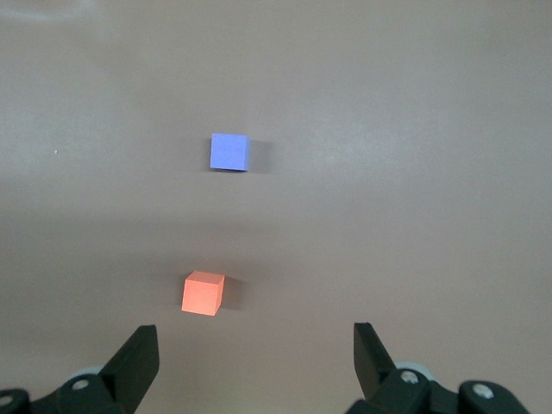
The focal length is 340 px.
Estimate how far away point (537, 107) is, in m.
0.60
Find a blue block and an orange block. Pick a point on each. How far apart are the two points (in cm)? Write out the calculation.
Blue block: pixel (228, 148), depth ≈ 57.9 cm
Orange block: pixel (203, 286), depth ≈ 60.6 cm
Offset across the image ≈ 25.1 cm
Depth offset = 60.6 - 57.9 = 2.7 cm
Straight-line distance = sqrt(offset across the image^2 + depth offset^2) = sqrt(25.1^2 + 2.7^2) = 25.2 cm
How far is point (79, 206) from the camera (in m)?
0.66
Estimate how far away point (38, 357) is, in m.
0.70
